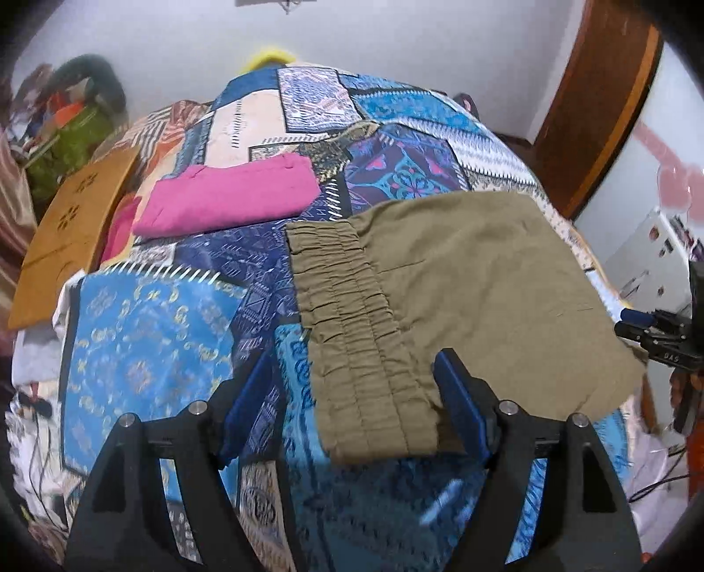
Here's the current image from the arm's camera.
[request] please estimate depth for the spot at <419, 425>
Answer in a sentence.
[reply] The camera's distance to the spot at <419, 425> comes out to 11.0 centimeters.
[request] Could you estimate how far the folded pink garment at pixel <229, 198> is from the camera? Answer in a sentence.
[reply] The folded pink garment at pixel <229, 198> has a depth from the camera of 30.5 centimeters.
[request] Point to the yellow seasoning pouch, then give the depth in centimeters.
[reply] I don't see the yellow seasoning pouch anywhere in the frame.
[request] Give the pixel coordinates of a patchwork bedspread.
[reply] <145, 343>
